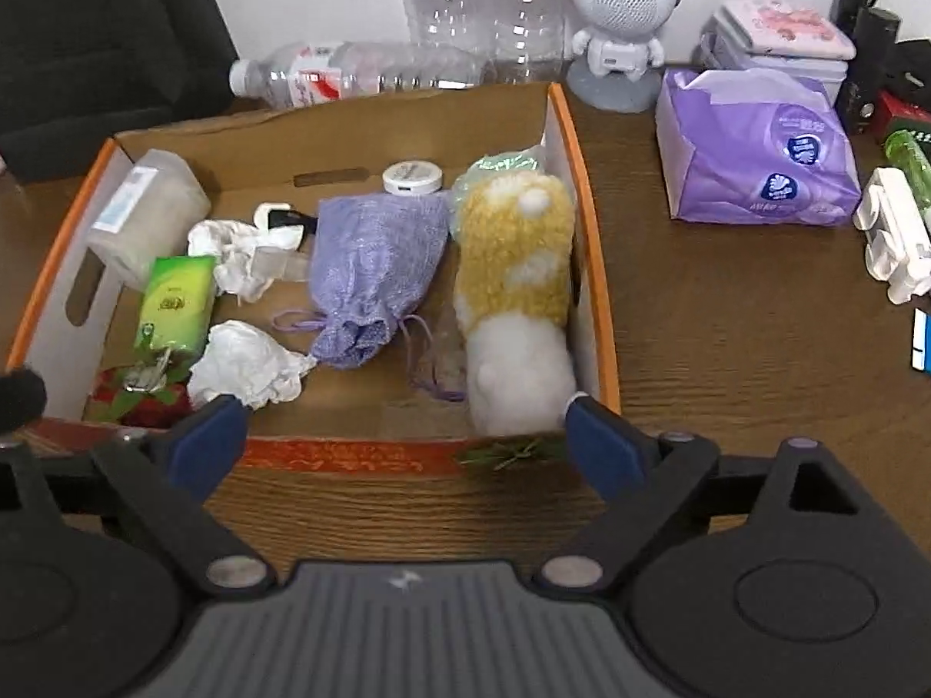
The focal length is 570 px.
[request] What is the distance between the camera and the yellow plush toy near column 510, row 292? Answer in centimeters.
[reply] about 26.2 centimeters
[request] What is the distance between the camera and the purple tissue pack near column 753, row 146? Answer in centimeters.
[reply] about 30.2 centimeters
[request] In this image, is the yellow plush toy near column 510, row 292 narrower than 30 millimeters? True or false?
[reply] false
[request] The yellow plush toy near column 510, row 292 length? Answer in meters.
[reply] about 0.116 meters
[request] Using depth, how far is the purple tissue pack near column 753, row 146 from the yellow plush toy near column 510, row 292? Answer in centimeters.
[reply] about 19.2 centimeters
